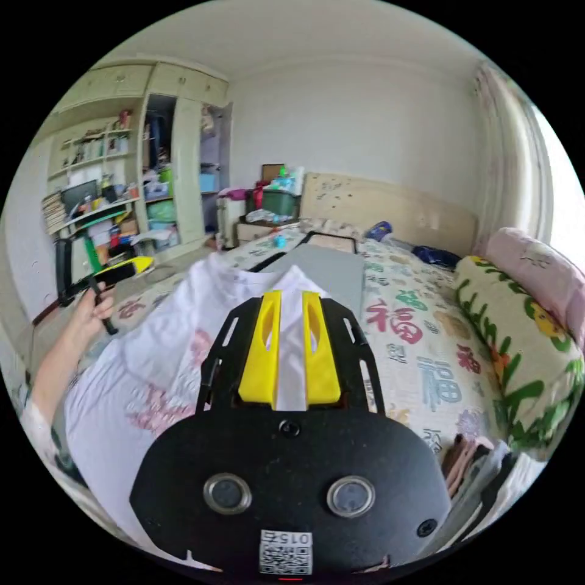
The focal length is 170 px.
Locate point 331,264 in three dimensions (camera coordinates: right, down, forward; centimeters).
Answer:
(25.5, -22.0, 113.0)

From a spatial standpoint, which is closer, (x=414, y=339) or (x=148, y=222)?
(x=414, y=339)

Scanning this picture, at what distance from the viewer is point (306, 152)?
2.007 metres

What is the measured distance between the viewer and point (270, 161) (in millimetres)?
2248

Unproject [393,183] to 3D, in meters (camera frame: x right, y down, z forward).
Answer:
(1.315, -1.498, 1.743)

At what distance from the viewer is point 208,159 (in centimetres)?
240.8

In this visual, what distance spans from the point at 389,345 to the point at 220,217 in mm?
2972

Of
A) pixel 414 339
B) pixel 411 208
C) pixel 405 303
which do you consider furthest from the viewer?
pixel 411 208

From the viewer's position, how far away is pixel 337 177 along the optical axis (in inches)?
78.36

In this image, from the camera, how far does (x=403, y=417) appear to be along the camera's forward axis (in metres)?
0.331

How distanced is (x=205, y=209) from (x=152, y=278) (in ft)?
5.880

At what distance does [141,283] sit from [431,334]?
117.69 inches

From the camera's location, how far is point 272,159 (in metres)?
2.223

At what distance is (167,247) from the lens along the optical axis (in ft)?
8.006

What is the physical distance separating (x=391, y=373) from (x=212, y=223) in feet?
12.630

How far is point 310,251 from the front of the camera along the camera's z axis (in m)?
1.333

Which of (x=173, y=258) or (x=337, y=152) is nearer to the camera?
(x=337, y=152)

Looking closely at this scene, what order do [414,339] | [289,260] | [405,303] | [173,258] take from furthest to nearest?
1. [173,258]
2. [289,260]
3. [405,303]
4. [414,339]

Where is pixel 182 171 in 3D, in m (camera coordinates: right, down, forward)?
(-1.802, -2.043, 2.011)

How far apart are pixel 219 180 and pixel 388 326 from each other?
12.036 feet

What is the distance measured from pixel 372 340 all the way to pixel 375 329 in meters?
0.072

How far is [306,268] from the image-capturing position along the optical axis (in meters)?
1.043

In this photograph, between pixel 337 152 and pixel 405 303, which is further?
pixel 337 152
